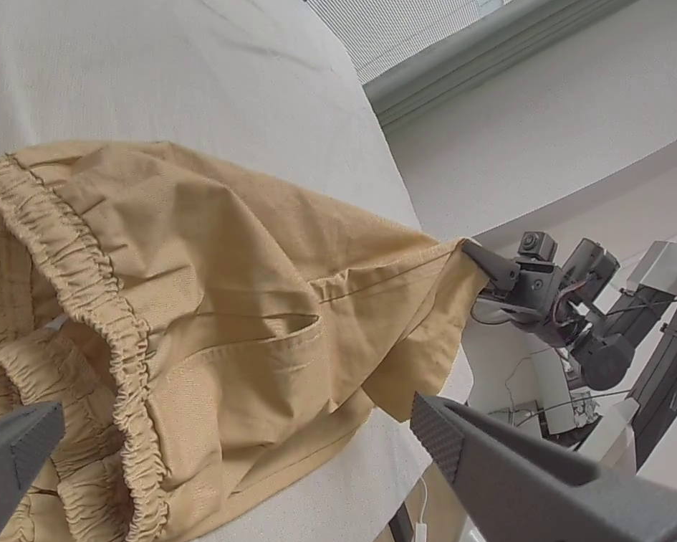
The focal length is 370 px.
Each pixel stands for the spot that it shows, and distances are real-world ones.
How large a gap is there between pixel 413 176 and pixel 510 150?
0.554 metres

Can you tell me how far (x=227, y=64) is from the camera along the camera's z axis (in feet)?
1.439

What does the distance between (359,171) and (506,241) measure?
1.909 metres

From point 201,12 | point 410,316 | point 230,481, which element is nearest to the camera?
point 230,481

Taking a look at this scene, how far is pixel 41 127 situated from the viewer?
18.0 cm

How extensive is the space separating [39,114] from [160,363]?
0.621ft

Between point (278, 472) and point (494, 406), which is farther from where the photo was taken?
point (494, 406)

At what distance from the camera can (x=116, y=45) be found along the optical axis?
26.1cm

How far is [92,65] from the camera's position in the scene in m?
0.232

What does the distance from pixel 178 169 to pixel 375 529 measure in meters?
0.458

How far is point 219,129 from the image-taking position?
374 mm

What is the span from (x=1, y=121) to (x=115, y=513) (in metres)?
0.229

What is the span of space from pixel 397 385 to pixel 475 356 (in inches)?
98.74

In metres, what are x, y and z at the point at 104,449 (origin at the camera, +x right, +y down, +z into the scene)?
(-0.103, 0.089, 0.145)

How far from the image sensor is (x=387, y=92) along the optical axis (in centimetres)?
180.8

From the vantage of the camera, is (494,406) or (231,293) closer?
(231,293)

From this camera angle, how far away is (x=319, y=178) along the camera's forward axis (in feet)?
1.899

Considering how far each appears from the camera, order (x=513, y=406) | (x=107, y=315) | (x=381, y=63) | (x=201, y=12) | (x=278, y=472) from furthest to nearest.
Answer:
(x=513, y=406) → (x=381, y=63) → (x=201, y=12) → (x=278, y=472) → (x=107, y=315)

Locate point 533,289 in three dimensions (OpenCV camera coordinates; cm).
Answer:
(20.7, 2.3, 39.1)

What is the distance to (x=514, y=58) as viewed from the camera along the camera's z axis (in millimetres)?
1831

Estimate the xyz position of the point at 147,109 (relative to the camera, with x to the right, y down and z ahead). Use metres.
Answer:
(-0.165, -0.145, 0.281)

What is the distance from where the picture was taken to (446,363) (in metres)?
0.356

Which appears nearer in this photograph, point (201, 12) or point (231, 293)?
point (231, 293)
